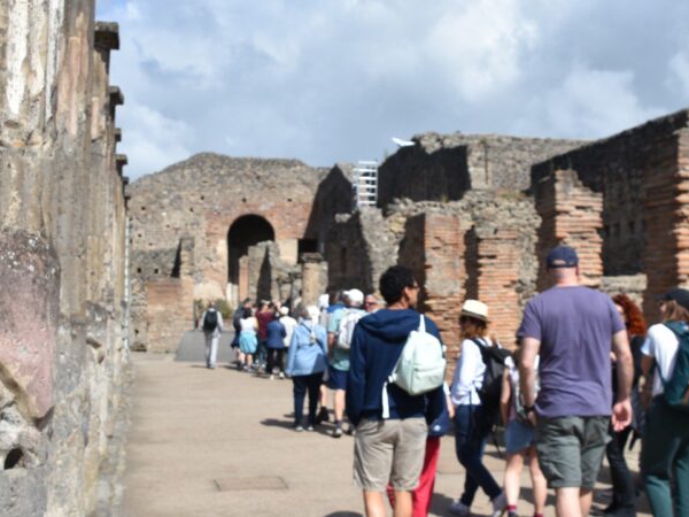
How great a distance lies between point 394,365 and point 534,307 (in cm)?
80

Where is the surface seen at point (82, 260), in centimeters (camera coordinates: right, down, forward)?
(-124, 1, 495)

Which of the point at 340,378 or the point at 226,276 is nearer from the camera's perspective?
the point at 340,378

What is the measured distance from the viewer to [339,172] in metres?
41.1

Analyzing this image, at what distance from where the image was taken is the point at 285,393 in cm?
1598

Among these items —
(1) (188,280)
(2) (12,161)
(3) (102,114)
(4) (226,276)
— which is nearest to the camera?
(2) (12,161)

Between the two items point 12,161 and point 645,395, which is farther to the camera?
point 645,395

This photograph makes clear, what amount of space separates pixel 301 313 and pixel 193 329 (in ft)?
67.5

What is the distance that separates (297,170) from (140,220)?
7.32 meters

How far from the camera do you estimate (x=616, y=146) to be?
20.4 meters

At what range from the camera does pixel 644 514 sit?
282 inches

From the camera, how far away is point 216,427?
11788mm

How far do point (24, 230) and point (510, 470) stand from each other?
4.50 metres

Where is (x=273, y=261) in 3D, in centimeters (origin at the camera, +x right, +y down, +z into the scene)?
(-238, 10, 3503)

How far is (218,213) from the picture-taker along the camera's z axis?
44.7 meters

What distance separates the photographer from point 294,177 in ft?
149

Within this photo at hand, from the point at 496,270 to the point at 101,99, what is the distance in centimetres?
670

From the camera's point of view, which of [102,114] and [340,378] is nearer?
[102,114]

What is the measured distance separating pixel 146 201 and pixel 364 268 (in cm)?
2332

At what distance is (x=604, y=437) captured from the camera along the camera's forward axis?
530cm

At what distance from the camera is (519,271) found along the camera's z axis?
19.7 m

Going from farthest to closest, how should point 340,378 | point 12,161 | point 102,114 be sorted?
point 340,378 > point 102,114 > point 12,161

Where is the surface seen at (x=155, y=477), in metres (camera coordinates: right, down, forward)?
(-1.56, 1.81, 8.64)
